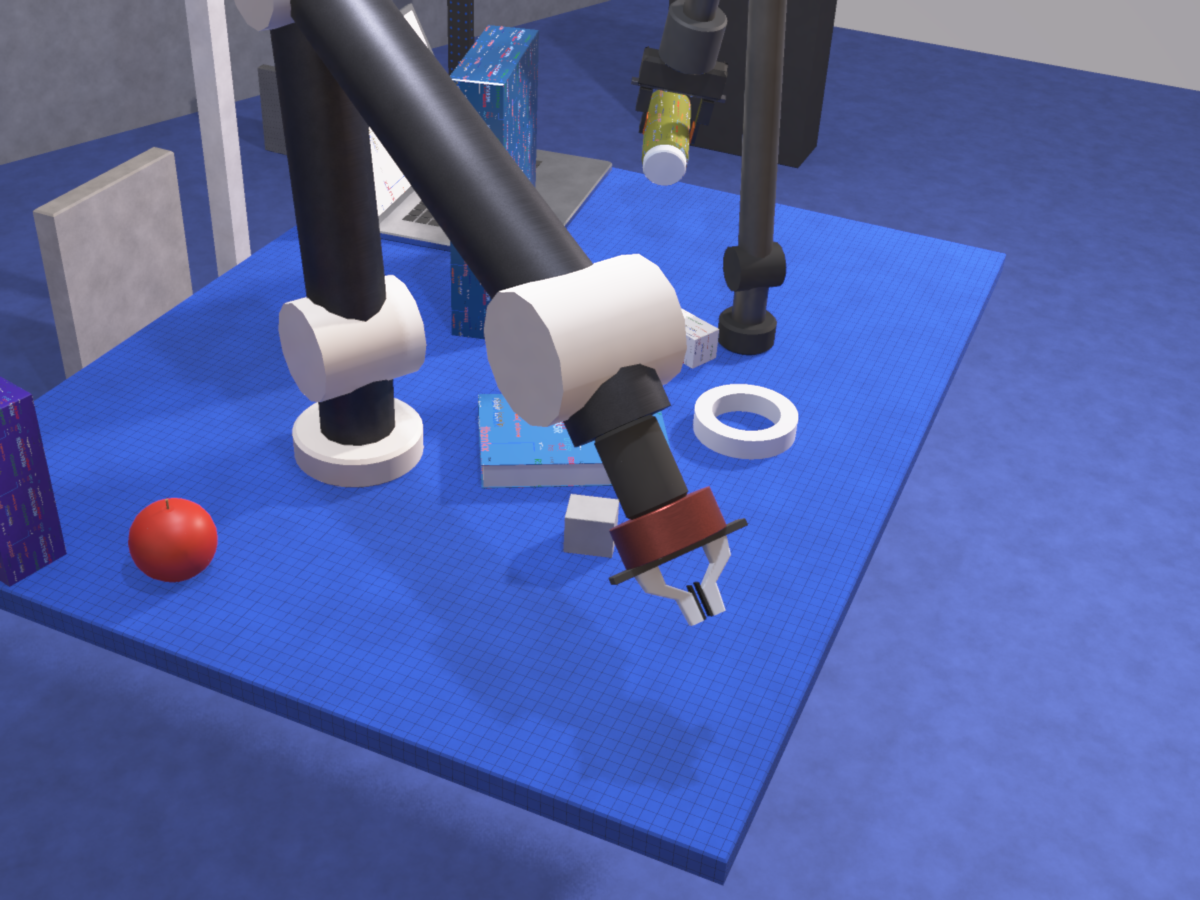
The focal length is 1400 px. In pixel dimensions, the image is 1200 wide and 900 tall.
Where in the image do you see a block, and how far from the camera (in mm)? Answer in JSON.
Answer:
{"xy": [590, 525], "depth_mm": 1331}

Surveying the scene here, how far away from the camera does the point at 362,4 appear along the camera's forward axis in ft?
3.747

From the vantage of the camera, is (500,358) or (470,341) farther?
(470,341)

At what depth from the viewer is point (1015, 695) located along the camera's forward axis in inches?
99.83

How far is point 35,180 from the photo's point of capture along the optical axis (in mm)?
4136

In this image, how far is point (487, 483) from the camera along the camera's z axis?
1433mm

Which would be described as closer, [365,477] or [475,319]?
[365,477]

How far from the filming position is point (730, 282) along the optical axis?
1.647 m

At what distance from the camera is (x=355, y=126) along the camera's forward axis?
127.0 cm

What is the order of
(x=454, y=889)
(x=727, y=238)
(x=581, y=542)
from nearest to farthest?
1. (x=581, y=542)
2. (x=727, y=238)
3. (x=454, y=889)

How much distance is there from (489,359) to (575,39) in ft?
15.146

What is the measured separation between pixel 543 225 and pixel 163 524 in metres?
0.471

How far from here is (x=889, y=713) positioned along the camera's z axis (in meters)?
2.484

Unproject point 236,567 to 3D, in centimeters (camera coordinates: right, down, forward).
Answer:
(-34.1, 11.0, 131.4)

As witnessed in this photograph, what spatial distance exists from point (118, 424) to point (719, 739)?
0.750 metres

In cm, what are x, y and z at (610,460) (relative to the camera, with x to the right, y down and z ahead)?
(0.8, 0.8, 101.0)

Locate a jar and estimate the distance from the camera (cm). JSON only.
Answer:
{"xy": [666, 138], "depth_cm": 179.9}

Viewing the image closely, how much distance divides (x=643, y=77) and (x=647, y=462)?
0.914m

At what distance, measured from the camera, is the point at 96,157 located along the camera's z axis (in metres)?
4.292
